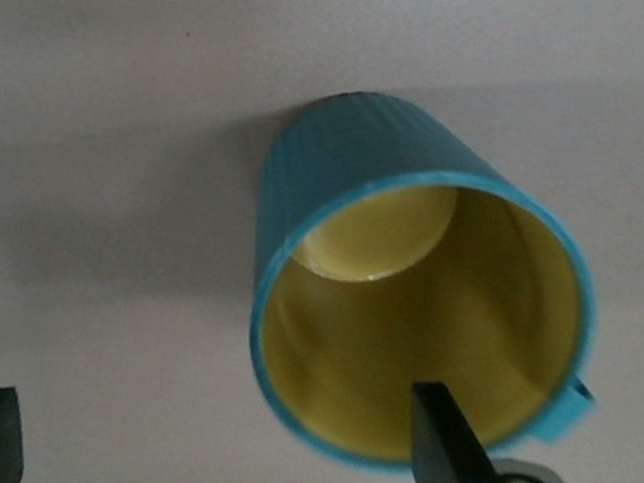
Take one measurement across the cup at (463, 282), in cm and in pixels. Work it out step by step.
Actual size ≈ 7.7 cm
Edge pixels: (256, 278), (589, 285)
Size in pixels = √((589 - 256)² + (285 - 278)²) = 333 px
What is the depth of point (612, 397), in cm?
28.3
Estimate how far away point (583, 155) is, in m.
0.25
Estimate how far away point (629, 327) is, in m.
0.27
